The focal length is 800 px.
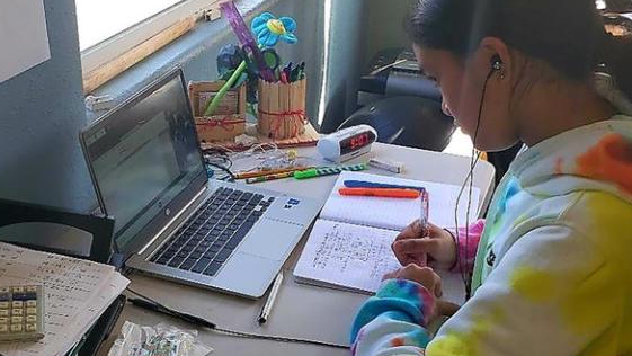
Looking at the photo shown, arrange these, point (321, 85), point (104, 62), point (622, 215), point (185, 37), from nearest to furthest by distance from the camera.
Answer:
point (622, 215) < point (104, 62) < point (185, 37) < point (321, 85)

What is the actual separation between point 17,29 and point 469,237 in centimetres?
75

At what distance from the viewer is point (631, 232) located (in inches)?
34.4

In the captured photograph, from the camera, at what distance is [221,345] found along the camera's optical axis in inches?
41.0

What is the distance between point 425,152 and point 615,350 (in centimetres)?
86

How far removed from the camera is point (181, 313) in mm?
1091

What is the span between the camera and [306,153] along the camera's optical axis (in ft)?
5.42

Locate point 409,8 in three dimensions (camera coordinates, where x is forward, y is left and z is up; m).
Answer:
(1.10, -0.13, 0.23)

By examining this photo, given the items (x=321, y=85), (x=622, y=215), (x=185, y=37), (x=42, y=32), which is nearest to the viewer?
(x=622, y=215)

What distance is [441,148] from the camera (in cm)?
263

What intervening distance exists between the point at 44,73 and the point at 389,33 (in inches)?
96.0

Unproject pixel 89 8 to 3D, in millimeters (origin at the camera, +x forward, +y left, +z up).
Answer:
(1616, 461, 345)

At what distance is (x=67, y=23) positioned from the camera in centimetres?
122

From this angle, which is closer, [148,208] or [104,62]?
[148,208]

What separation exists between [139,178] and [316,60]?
1622mm

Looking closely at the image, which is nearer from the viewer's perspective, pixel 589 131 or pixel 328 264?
pixel 589 131

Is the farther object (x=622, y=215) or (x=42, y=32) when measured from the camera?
(x=42, y=32)

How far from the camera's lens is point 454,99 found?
1.04m

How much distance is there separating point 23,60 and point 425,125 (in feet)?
5.36

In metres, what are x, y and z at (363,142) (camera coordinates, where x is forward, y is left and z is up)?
(1.66, -0.10, 0.07)

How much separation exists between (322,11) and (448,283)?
5.65ft

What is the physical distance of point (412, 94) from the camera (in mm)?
2881

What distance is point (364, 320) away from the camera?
1.04m
